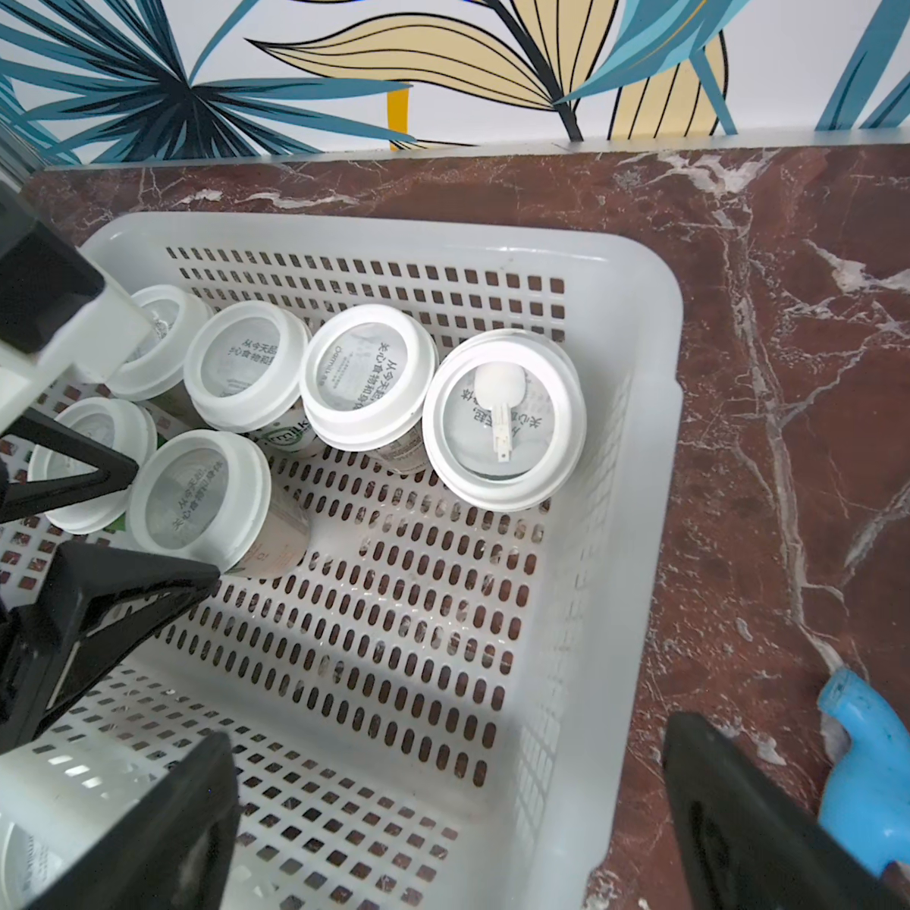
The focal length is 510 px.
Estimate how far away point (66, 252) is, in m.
0.145
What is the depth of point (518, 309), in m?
0.252
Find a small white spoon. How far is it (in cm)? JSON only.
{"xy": [497, 410], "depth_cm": 22.8}
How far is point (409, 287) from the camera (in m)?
0.266
